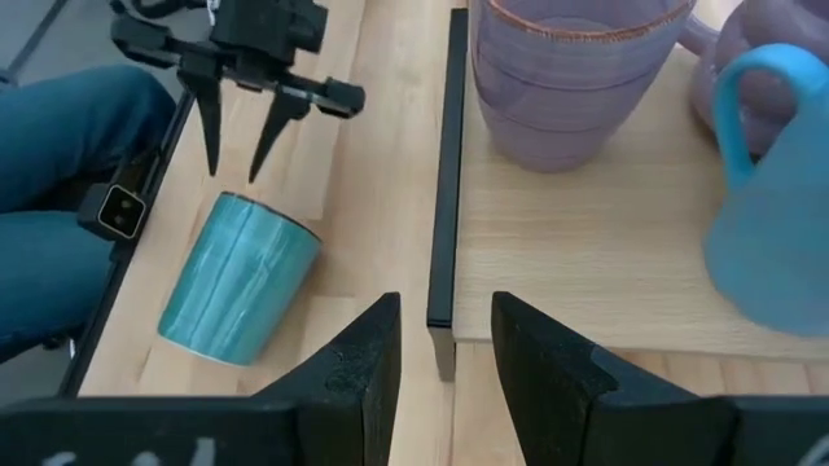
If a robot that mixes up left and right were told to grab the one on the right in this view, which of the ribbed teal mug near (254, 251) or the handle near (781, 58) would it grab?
the ribbed teal mug
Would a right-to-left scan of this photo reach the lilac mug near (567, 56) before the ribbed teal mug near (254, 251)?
yes
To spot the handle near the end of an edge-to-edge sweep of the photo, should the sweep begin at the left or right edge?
left
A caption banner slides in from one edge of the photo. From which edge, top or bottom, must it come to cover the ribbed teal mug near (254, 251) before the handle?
bottom
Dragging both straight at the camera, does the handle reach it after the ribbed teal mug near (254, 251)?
no
